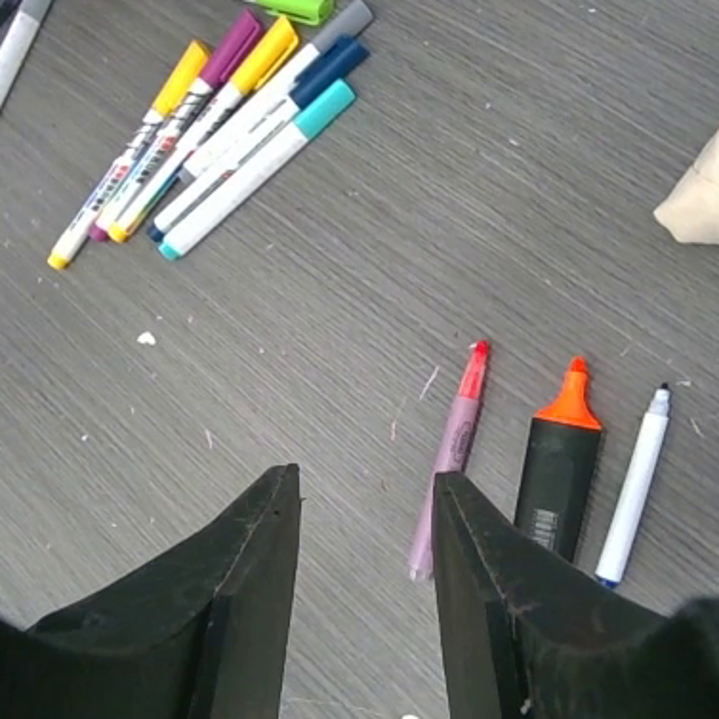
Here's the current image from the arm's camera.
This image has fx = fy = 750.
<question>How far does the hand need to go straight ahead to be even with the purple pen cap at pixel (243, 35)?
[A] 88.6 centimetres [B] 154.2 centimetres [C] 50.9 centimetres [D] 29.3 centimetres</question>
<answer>[D] 29.3 centimetres</answer>
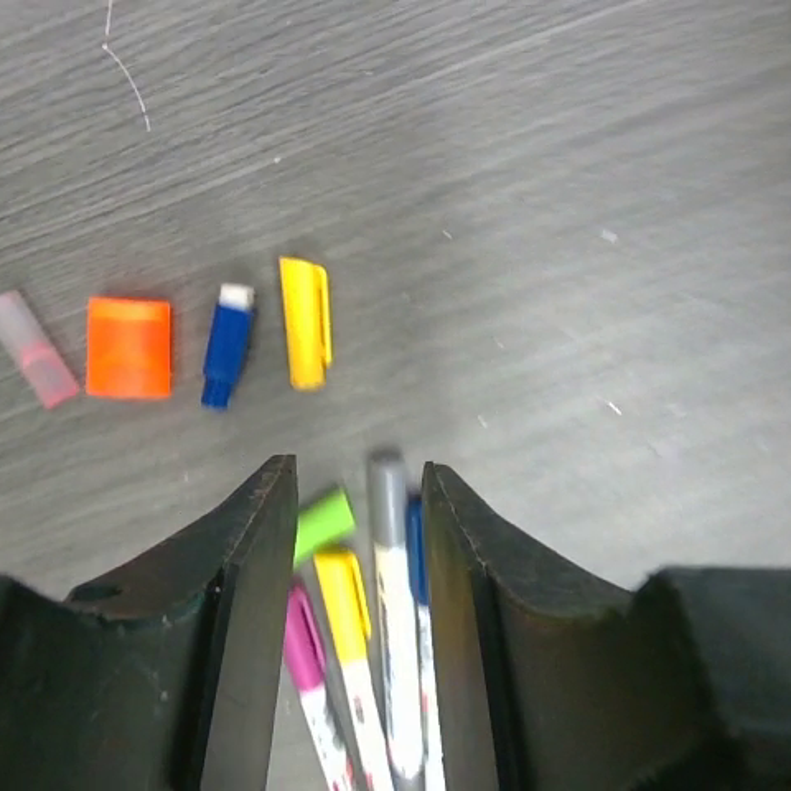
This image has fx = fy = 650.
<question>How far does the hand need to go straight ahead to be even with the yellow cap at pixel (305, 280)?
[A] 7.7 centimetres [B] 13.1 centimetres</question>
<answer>[A] 7.7 centimetres</answer>
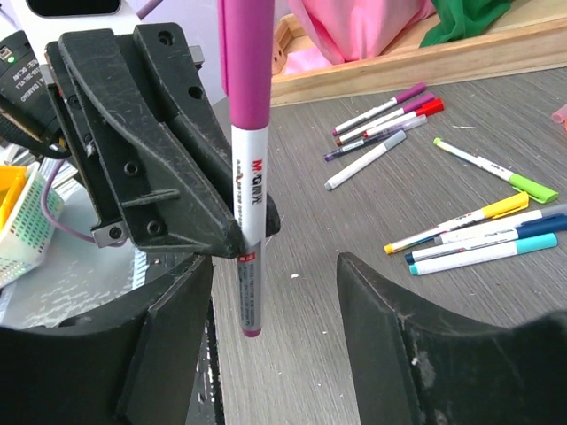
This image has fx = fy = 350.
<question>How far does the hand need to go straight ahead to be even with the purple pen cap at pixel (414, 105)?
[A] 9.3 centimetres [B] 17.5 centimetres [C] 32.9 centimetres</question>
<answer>[C] 32.9 centimetres</answer>
